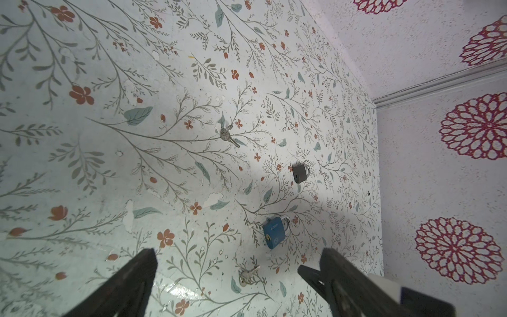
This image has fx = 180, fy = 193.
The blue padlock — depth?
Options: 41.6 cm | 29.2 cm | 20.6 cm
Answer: 29.2 cm
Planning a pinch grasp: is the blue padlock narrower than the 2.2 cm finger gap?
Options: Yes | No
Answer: No
